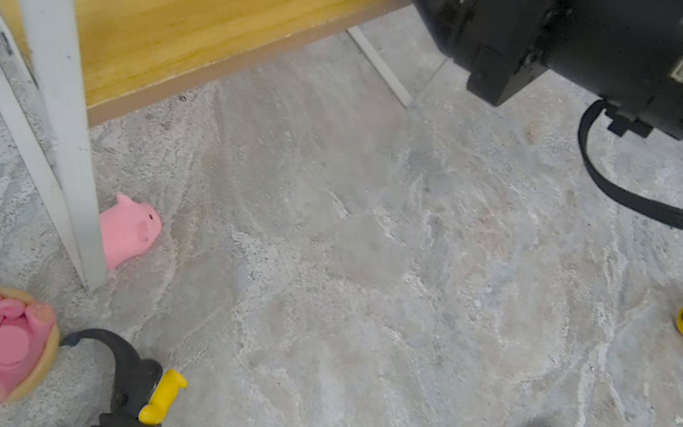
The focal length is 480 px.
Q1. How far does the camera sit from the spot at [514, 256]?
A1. About 40.0 cm.

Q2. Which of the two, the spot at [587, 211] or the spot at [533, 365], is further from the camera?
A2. The spot at [587, 211].

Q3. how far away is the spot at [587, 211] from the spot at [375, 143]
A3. About 20.3 cm.

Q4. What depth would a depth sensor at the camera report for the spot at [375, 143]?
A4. About 39.5 cm.

